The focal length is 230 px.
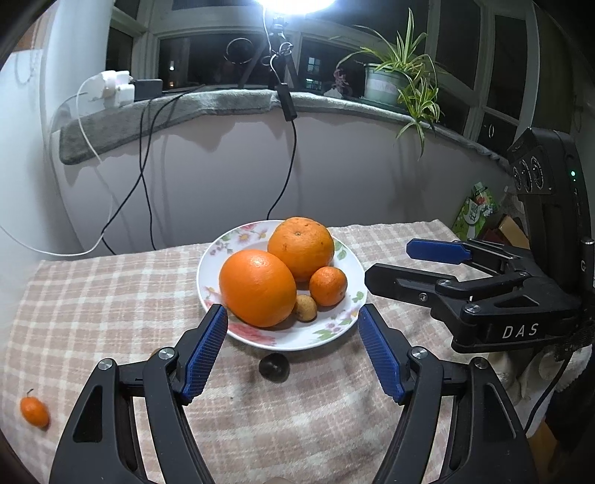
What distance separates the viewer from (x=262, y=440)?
13.0cm

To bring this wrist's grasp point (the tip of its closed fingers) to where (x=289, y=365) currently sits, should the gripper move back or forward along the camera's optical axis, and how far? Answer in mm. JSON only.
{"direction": "forward", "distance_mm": 58}

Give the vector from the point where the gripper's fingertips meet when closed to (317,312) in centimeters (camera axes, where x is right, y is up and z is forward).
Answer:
(2.5, -3.2, 9.7)

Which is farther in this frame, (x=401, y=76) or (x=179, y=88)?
(x=179, y=88)

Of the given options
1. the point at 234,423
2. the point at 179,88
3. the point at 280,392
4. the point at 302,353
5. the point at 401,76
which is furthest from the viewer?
the point at 179,88

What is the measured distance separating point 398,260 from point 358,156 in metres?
0.254

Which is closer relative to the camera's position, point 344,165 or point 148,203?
point 148,203

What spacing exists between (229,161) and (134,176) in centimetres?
18.7

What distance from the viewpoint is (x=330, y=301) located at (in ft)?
0.701

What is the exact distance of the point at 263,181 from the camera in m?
0.432

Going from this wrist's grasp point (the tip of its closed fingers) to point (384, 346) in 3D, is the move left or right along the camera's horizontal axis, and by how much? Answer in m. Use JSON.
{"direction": "right", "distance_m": 0.037}

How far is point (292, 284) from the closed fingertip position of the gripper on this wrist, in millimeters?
65

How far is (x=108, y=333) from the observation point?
0.172 metres

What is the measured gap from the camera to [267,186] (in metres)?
0.444

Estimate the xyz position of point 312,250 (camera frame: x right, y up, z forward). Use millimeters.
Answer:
(20, -3, 226)

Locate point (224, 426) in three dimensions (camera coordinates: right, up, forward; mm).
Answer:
(-55, -143, 136)

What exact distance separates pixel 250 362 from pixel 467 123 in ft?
7.247

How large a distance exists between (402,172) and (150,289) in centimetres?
57.9

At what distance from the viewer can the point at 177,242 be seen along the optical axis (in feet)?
1.507

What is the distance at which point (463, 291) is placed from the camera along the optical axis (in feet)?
0.261

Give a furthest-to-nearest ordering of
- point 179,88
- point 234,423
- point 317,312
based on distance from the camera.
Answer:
point 179,88 → point 317,312 → point 234,423

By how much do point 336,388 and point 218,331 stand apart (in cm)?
13.2

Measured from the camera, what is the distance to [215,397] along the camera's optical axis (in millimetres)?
155

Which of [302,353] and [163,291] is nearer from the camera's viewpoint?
[302,353]

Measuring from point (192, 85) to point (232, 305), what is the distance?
1.146 metres

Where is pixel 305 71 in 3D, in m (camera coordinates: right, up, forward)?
(0.061, 0.838, 0.858)

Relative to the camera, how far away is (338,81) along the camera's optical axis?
883 mm
